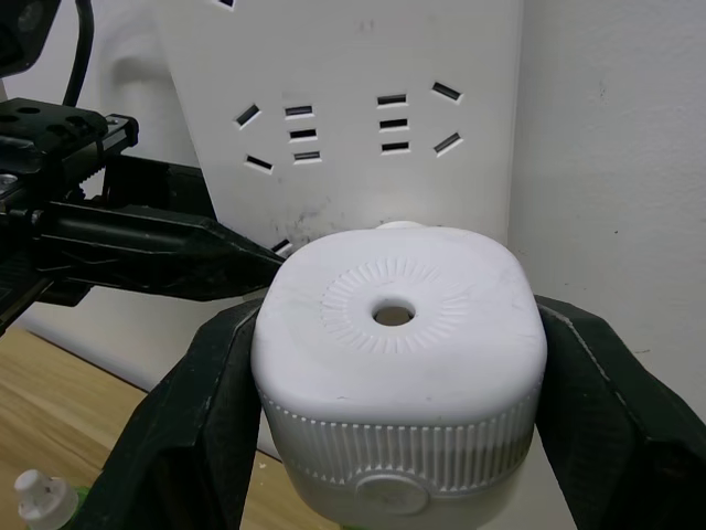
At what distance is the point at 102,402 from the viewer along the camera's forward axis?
40.3 centimetres

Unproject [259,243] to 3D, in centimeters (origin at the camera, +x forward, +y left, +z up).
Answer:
(13.3, 2.8, 0.7)

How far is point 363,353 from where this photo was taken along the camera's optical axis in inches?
3.00

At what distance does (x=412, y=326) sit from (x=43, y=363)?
1.652 ft

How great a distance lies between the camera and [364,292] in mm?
90

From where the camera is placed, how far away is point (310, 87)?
104 millimetres

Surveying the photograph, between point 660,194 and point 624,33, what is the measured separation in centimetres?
5.3

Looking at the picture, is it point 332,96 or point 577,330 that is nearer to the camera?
point 577,330

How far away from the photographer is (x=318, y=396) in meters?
0.071

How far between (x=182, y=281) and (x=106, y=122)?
0.075 m

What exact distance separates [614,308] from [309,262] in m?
0.134

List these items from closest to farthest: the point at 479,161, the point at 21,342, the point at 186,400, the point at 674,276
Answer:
the point at 186,400, the point at 479,161, the point at 674,276, the point at 21,342

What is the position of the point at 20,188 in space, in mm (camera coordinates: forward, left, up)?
(119, 93, 22)

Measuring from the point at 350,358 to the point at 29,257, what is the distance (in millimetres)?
105

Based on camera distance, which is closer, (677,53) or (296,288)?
(296,288)

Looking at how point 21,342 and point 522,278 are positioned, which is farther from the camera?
point 21,342

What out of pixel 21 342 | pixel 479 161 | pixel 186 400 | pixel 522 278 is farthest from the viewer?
pixel 21 342

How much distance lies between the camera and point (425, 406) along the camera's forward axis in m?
0.068

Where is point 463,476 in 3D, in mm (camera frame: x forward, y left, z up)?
(74, -19, -36)

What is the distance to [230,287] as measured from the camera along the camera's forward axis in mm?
130

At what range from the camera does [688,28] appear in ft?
0.389

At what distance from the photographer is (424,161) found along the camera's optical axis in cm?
11.3

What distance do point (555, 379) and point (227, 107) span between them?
97 mm
